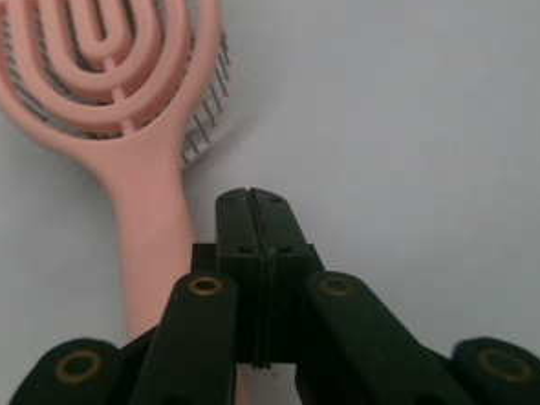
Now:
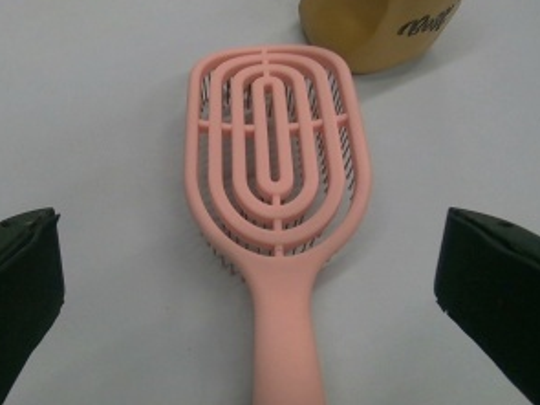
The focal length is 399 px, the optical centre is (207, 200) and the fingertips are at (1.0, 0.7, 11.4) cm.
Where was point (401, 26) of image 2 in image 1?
out of view
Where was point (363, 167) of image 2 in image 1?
out of view
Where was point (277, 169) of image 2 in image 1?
[102, 25]
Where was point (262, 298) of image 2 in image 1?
[115, 190]
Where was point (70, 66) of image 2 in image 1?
out of view
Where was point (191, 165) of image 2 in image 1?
out of view
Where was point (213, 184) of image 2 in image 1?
[24, 71]
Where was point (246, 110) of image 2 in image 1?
out of view
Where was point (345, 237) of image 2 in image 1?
[201, 80]
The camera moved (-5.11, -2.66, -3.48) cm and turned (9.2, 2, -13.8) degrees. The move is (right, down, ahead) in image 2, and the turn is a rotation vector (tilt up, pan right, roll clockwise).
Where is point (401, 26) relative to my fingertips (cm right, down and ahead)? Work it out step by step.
In image 1: out of view, so can't triangulate
Depth ≈ 19.9 cm
Right of the camera = (x - centre x) · depth / focal length = (401 - 207) · 19.9 / 399 = 9.7 cm
Down from the camera = (y - centre y) · depth / focal length = (26 - 200) · 19.9 / 399 = -8.7 cm
From the fingertips = (right, down, depth) - fingertips = (9.7, -8.7, 19.9) - (1.0, 0.7, 11.4) = (8.7, -9.4, 8.5) cm
Between the fingers? no
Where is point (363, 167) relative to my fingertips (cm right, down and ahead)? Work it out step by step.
In image 1: out of view, so can't triangulate
Depth ≈ 15.3 cm
Right of the camera = (x - centre x) · depth / focal length = (363 - 207) · 15.3 / 399 = 6.0 cm
Down from the camera = (y - centre y) · depth / focal length = (167 - 200) · 15.3 / 399 = -1.3 cm
From the fingertips = (right, down, depth) - fingertips = (6.0, -1.3, 15.3) - (1.0, 0.7, 11.4) = (5.0, -2.0, 3.9) cm
Between the fingers? no
